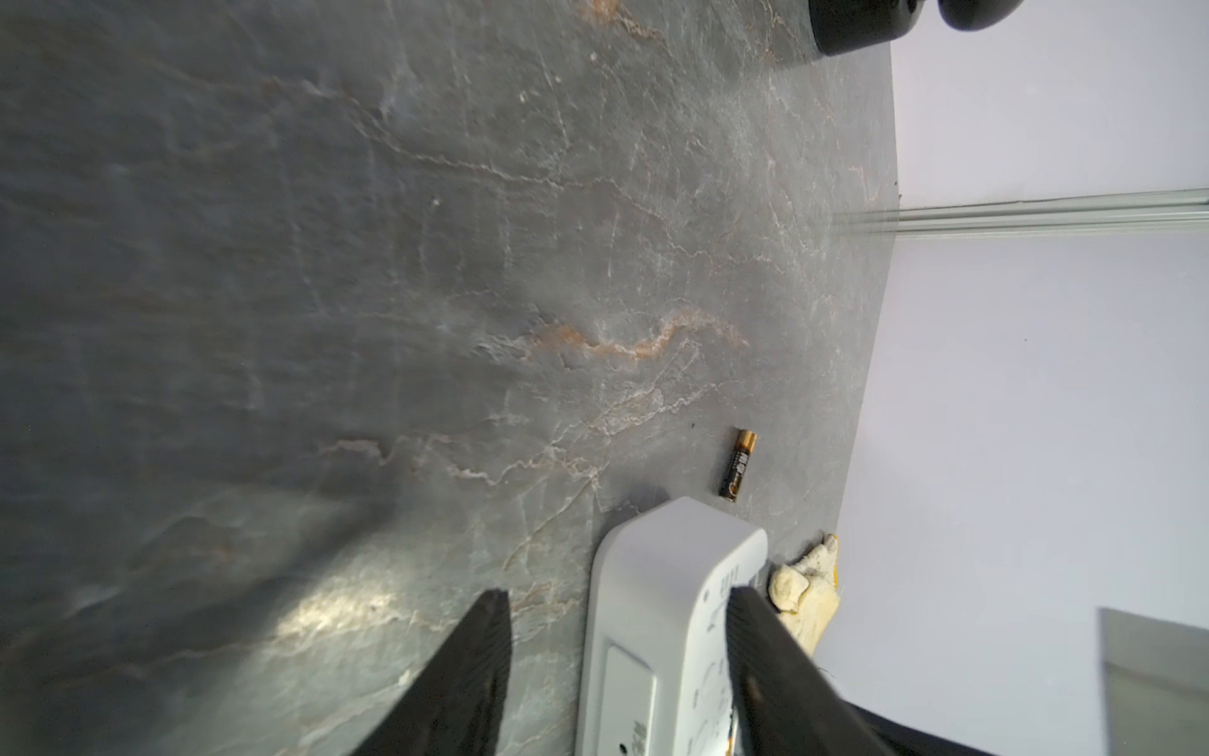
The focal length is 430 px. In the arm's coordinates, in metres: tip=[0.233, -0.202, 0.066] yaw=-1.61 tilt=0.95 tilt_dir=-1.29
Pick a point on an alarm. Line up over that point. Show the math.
Alarm: at (674, 589)
Going straight down, the gripper lands at: (475, 535)
Error right in the picture ≈ 0.049 m
Error up in the picture ≈ -0.028 m
Picture right, in the arm's axes = (cos(yaw), sin(yaw)) = (cos(-1.61), sin(-1.61)) = (-0.039, -0.999)
Picture up, in the arm's axes = (-sin(yaw), cos(yaw)) = (0.999, -0.039)
Move = error right × picture right + error up × picture up = 0.049 × (-0.039, -0.999) + (-0.028) × (0.999, -0.039) = (-0.030, -0.048) m
Target = tip + move = (0.233, -0.202) + (-0.030, -0.048) = (0.203, -0.250) m
Distance to move = √((-0.030)² + (-0.048)²) = 0.057 m
Lined up to begin with (within 0.02 m)? 0.057 ≥ 0.02, so no
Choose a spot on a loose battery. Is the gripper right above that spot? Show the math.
Loose battery: at (738, 465)
Going straight down, the gripper lands at: (475, 535)
Error right in the picture ≈ 0.179 m
Error up in the picture ≈ -0.037 m (as if seen from straight overhead; perspective puts the point's pixel above the landing spot)
Picture right, in the arm's axes = (cos(yaw), sin(yaw)) = (cos(-1.61), sin(-1.61)) = (-0.039, -0.999)
Picture up, in the arm's axes = (-sin(yaw), cos(yaw)) = (0.999, -0.039)
Move = error right × picture right + error up × picture up = 0.179 × (-0.039, -0.999) + (-0.037) × (0.999, -0.039) = (-0.044, -0.177) m
Target = tip + move = (0.233, -0.202) + (-0.044, -0.177) = (0.189, -0.379) m
Distance to move = √((-0.044)² + (-0.177)²) = 0.182 m
Lined up (within 0.02 m)? 0.182 ≥ 0.02, so no
